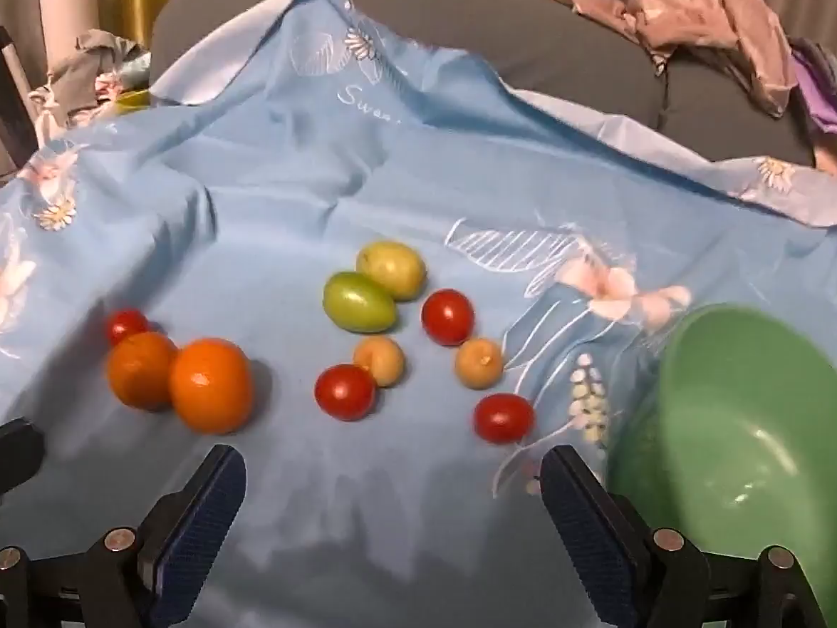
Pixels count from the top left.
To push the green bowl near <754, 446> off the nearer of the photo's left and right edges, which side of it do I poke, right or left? left
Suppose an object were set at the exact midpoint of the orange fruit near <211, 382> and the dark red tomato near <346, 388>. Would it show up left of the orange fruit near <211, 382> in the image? no
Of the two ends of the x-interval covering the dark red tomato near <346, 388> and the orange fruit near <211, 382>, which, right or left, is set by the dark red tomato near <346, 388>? right
